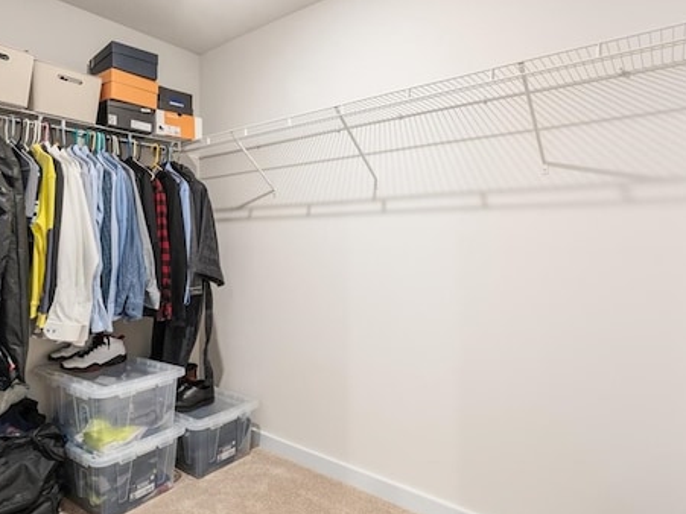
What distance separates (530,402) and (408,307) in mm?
615

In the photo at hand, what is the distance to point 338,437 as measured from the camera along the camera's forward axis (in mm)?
2326

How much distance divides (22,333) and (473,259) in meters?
1.84

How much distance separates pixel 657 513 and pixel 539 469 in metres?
0.37

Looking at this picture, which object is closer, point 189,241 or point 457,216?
point 457,216

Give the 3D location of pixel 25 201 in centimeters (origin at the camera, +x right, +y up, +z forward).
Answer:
(-132, 23, 185)

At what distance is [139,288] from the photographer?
2167mm

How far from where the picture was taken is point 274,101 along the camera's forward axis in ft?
8.27

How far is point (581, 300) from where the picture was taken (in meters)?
1.62

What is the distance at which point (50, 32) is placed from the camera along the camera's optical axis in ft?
7.57

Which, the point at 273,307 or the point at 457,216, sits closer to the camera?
the point at 457,216

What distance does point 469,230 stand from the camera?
1853mm

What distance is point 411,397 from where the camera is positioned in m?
2.06

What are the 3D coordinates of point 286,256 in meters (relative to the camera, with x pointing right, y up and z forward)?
(-0.31, 0.01, 2.50)

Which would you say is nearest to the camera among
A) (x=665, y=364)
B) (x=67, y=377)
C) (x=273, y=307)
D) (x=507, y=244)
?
(x=665, y=364)

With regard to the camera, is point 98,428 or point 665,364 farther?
point 98,428

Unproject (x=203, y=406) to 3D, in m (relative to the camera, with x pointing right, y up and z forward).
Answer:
(-0.79, -0.84, 2.55)

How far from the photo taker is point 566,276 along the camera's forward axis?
164 cm

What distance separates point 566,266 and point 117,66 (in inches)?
91.5

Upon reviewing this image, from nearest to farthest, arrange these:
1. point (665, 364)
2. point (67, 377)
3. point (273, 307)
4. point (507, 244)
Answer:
point (665, 364) < point (507, 244) < point (67, 377) < point (273, 307)

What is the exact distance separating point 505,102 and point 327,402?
166cm

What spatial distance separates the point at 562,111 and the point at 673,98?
329mm

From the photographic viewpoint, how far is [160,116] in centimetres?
248
